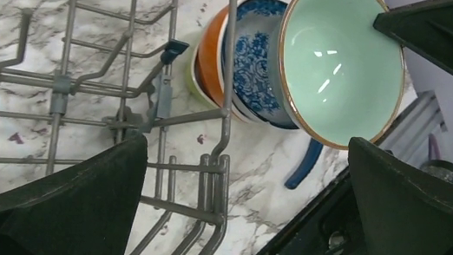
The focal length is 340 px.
L/R of the lime green bowl located at (335, 70) w.r.t. gripper - right
sideways alignment to the blue-patterned bowl located at (260, 14) - 0.5 centimeters right
